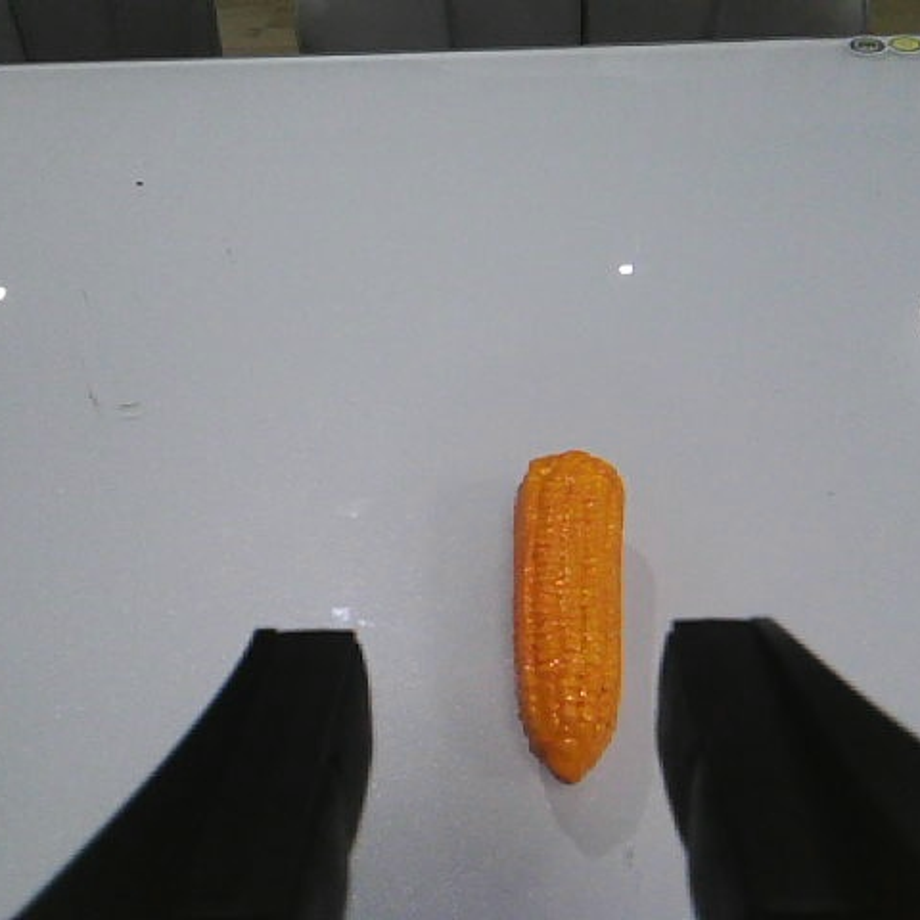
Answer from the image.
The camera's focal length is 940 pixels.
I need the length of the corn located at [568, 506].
130 millimeters

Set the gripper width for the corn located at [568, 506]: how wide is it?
40 millimeters

